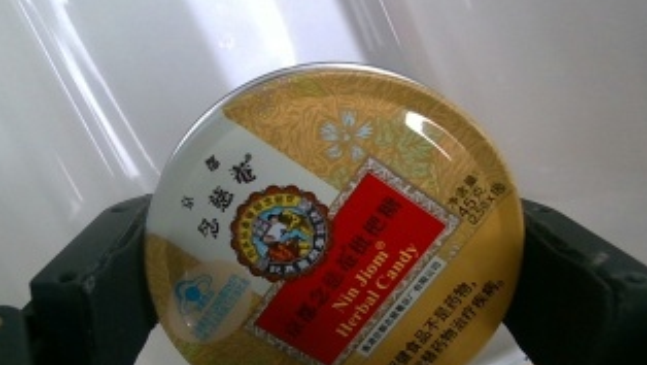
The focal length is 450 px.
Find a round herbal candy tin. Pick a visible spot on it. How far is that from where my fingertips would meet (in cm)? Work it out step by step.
Where the fingertips would meet: pixel (323, 223), depth ~ 11.2 cm
Round herbal candy tin: pixel (334, 223), depth ~ 6.9 cm
Ahead = object depth - fingertip depth = 6.9 - 11.2 = -4.3 cm
Right of the fingertips ~ -0.2 cm
Down from the fingertips ~ -0.3 cm
Distance = sqrt(ahead**2 + right**2 + down**2) = sqrt((-4.3)**2 + (-0.2)**2 + (-0.3)**2) = 4.3 cm
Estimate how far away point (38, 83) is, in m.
0.20
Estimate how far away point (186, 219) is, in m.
0.07
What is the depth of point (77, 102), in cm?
20.2
